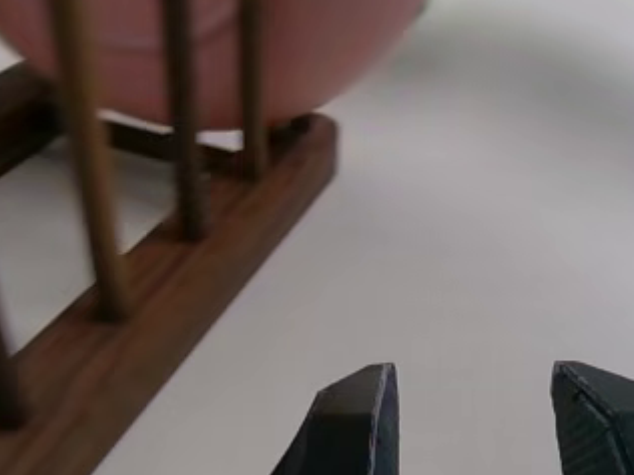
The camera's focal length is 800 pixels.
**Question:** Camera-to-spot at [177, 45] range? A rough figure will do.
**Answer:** 206mm

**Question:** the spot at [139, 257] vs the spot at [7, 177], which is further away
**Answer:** The spot at [7, 177]

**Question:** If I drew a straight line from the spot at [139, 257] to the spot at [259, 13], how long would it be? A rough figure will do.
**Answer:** 76mm

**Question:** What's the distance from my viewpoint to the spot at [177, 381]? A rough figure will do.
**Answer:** 205mm

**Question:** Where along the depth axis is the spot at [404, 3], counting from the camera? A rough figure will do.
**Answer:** 242mm

